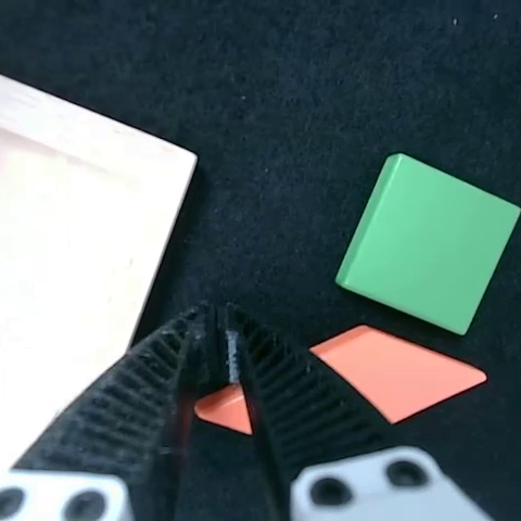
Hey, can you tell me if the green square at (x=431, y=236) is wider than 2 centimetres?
Yes.
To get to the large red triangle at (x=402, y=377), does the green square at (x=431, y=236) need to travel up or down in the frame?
Down.
